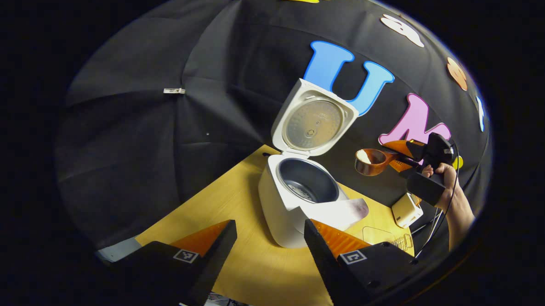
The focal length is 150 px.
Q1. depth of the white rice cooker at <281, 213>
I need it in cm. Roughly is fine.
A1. 29 cm

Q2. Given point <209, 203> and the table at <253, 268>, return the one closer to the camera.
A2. The table at <253, 268>

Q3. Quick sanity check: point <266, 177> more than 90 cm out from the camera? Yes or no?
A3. No

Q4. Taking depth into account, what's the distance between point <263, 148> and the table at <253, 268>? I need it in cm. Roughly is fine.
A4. 66 cm

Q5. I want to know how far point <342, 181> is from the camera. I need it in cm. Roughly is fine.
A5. 70 cm

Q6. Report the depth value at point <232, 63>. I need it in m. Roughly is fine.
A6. 0.53 m

